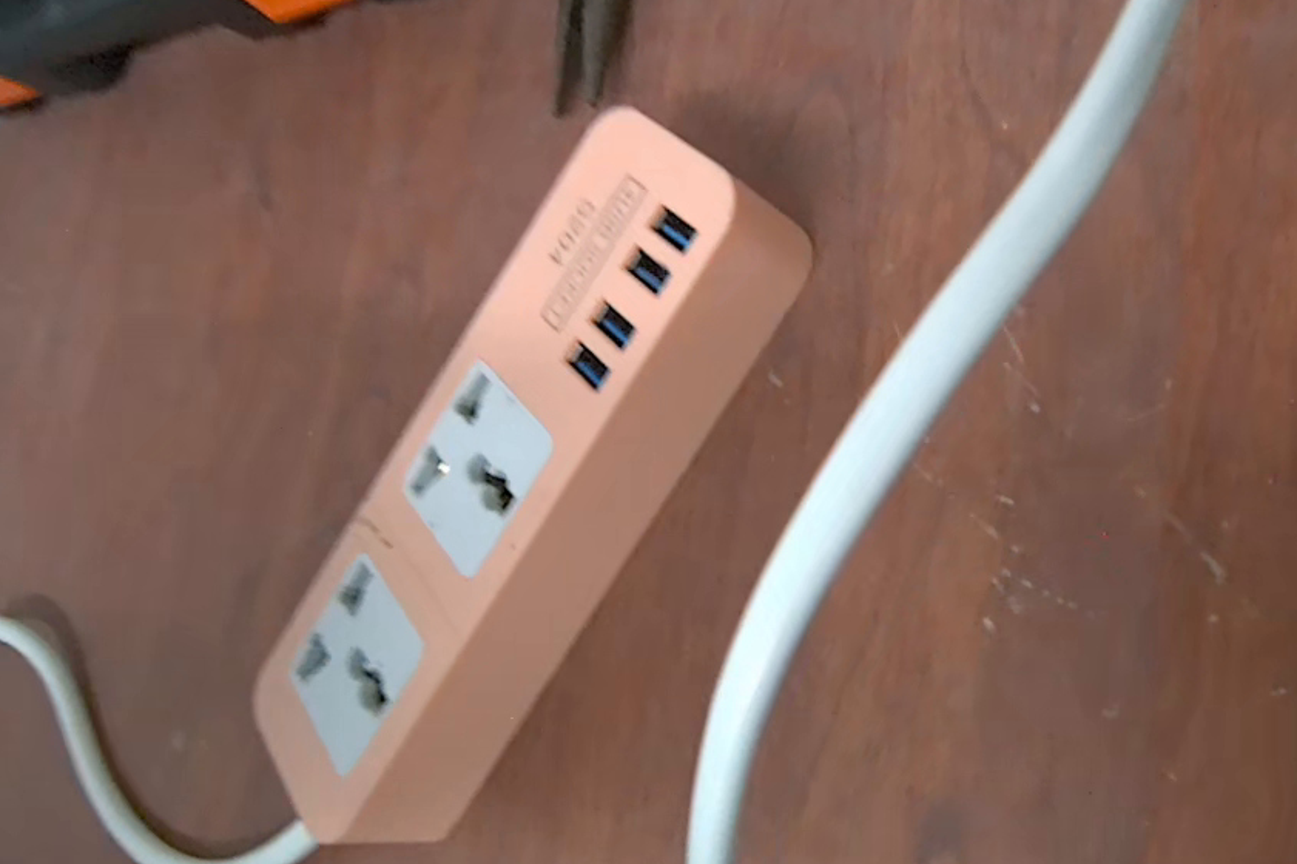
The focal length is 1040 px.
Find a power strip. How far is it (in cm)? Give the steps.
Position in the image: (634, 306)
Edges: (304, 824), (720, 169)
Size in the image = √((720 − 304)² + (824 − 169)²) = 776 px
Actual size ≈ 15.7 cm
Distance from the camera = focal length × actual size / size in the image = 1040 × 15.7 / 776 = 21.0 cm
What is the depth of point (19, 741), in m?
0.360
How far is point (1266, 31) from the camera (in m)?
0.180
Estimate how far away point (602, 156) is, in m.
0.222
